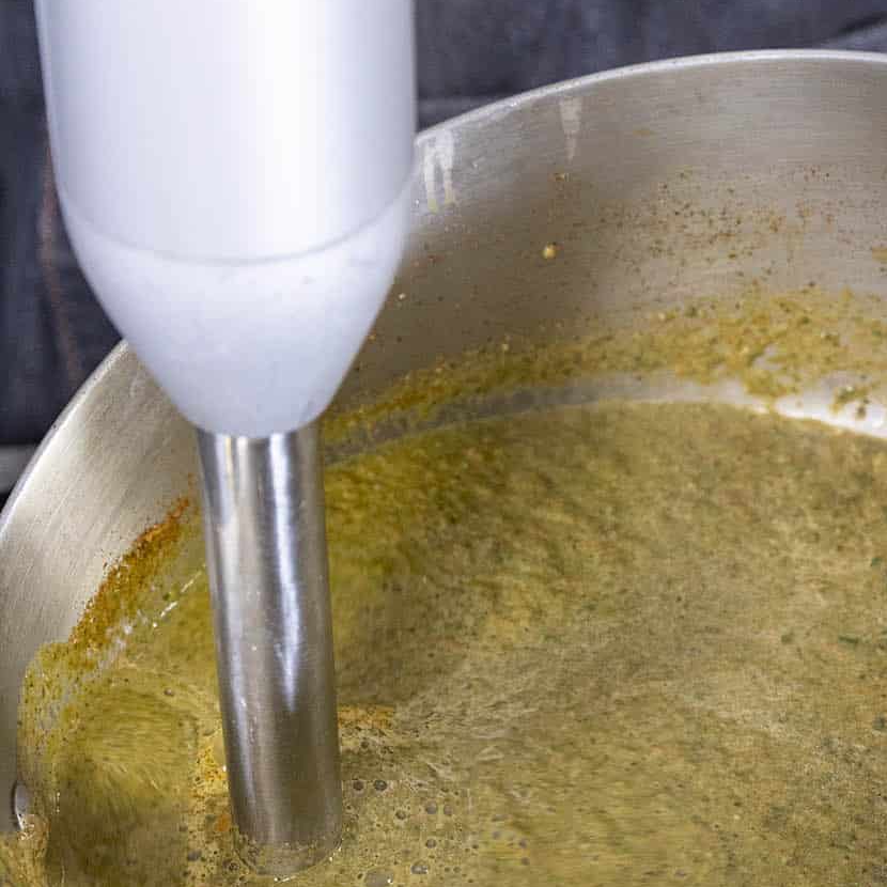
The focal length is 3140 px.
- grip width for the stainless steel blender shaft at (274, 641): 2.4cm
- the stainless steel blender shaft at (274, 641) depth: 65.2cm
